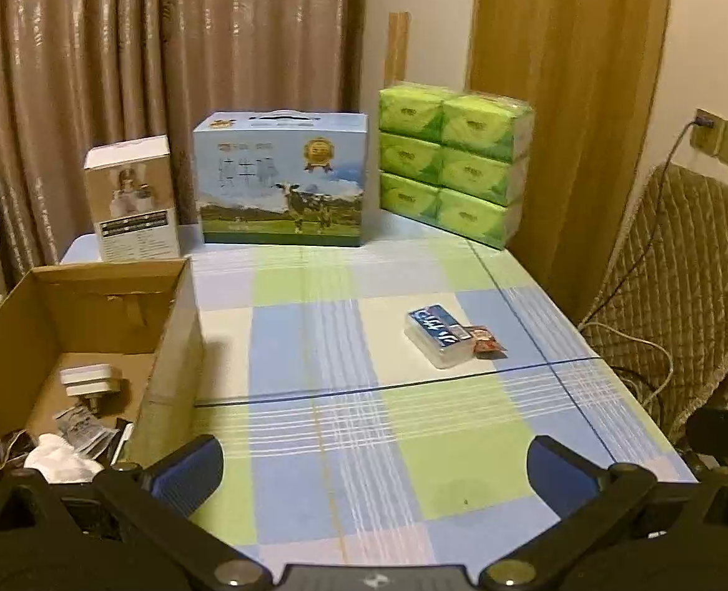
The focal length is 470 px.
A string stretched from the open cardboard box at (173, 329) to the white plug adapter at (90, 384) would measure 13.0 centimeters.
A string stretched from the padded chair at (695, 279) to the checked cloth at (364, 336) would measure 71.6 centimeters.
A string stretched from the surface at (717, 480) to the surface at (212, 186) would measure 75.5 centimeters.
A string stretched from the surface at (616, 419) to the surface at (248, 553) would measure 43.0 centimeters.
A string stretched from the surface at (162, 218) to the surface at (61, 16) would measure 117.1 centimeters.
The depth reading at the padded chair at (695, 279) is 78.9 centimeters.
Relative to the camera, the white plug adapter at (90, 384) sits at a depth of 42.4 centimeters.
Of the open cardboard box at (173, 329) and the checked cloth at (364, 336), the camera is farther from the checked cloth.
